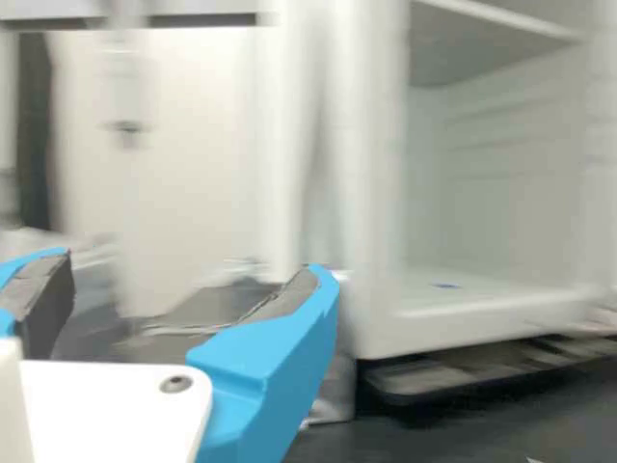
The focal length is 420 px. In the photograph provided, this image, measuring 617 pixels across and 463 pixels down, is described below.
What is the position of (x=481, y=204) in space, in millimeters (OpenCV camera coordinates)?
(237, -38, 591)

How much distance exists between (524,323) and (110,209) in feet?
3.035

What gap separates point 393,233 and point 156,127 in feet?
2.662

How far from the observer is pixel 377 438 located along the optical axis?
305 mm

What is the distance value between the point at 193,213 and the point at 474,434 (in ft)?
2.743

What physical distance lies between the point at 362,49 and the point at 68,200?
907 mm

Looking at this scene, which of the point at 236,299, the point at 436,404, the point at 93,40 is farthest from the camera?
the point at 93,40

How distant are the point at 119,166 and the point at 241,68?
0.370m

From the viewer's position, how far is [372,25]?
0.314m

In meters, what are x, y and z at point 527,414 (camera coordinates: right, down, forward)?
(0.173, 0.147, 0.342)

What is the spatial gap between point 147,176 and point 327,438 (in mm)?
867

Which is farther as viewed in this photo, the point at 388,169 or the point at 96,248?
the point at 96,248

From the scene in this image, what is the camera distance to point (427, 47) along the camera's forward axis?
1.642 ft

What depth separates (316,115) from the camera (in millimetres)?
365

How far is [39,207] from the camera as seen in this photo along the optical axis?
94.8 centimetres

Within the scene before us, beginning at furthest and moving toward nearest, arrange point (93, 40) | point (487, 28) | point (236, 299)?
point (93, 40)
point (487, 28)
point (236, 299)

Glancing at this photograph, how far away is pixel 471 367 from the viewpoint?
1.225 feet

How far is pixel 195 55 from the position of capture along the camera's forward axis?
943 millimetres

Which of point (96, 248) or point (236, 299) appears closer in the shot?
point (236, 299)

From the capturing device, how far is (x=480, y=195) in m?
0.593

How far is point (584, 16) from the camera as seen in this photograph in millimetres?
452

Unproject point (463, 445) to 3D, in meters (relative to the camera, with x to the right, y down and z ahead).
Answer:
(0.106, 0.151, 0.300)

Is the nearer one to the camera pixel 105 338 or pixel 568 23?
pixel 105 338
